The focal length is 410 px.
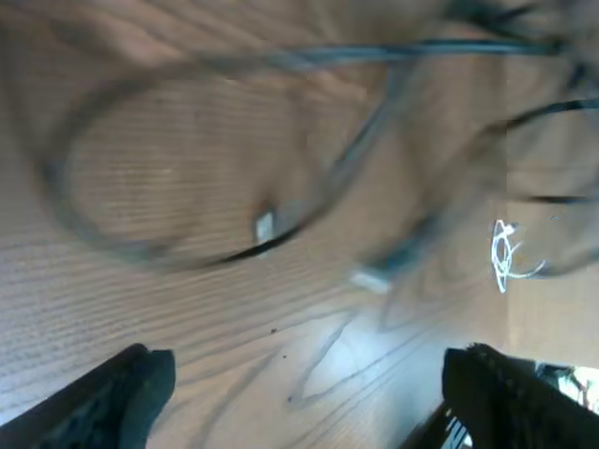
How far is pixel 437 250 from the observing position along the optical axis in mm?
532

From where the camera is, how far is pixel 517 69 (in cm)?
80.2

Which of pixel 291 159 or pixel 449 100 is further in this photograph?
pixel 449 100

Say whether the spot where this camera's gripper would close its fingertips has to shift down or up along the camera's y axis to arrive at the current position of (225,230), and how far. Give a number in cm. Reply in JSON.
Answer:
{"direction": "up", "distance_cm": 3.0}

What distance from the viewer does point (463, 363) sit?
0.271ft

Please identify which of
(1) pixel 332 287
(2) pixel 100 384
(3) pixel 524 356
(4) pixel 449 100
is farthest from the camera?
(3) pixel 524 356

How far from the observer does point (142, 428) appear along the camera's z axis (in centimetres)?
8.3

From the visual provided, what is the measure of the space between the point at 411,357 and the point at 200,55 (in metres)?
0.393

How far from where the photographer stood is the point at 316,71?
0.321 m

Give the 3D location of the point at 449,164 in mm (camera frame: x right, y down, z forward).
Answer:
(213, -86, 567)

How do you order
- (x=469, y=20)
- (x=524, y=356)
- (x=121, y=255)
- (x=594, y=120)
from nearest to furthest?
(x=121, y=255) < (x=469, y=20) < (x=594, y=120) < (x=524, y=356)

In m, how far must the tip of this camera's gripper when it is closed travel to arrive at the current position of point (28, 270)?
0.136

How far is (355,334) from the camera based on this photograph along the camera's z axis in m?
0.370

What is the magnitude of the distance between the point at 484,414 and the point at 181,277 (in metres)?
0.181

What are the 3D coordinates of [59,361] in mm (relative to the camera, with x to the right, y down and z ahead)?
(-105, 60, 178)

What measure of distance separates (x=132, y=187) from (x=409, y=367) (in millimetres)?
388

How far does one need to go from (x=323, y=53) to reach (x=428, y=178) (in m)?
0.241

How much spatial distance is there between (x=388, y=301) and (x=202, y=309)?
0.241 metres

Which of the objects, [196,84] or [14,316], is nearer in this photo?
[14,316]

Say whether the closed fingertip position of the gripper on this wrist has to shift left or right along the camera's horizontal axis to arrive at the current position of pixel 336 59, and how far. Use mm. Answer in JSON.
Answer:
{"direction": "right", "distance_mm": 30}

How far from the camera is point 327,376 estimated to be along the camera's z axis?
1.104 feet

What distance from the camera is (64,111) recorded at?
17.8cm

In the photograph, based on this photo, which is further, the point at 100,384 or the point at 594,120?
the point at 594,120

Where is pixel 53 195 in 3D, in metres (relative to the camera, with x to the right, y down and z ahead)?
(-0.105, -0.013, 0.175)

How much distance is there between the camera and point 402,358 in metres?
0.450

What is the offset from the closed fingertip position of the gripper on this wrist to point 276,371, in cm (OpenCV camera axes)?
(-1.8, 7.0, 19.3)

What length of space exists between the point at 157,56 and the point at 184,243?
10.0cm
